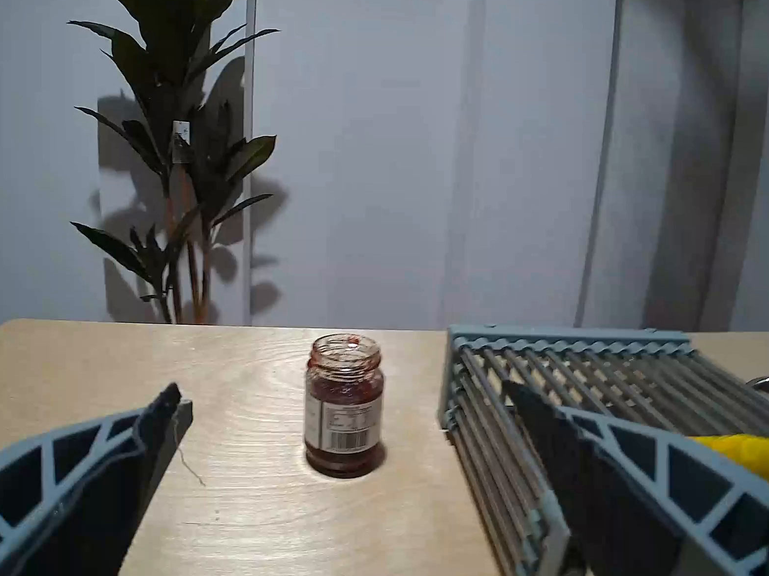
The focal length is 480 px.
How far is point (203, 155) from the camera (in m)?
1.489
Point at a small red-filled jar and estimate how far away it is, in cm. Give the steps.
Location: (344, 379)
Edges: (343, 476), (344, 333)
Size in the image = √((344 − 343)² + (476 − 333)²) = 143 px
Actual size ≈ 10.5 cm
Distance from the camera = focal length × actual size ÷ size in the image = 480 × 10.5 ÷ 143 = 35.2 cm
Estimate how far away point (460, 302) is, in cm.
182.4
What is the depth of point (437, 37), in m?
1.749
